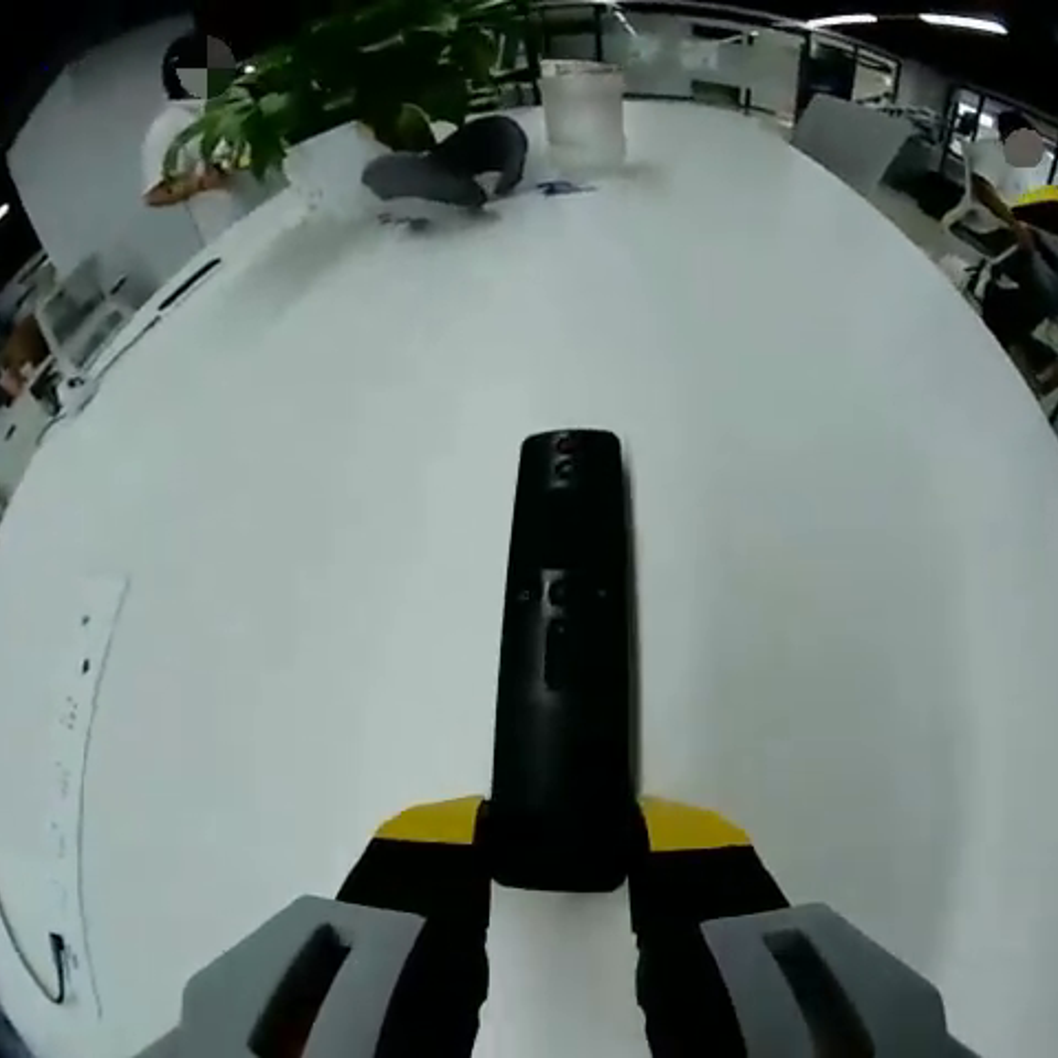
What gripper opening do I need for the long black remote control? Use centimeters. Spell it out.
four centimetres
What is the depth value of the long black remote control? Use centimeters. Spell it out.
ten centimetres
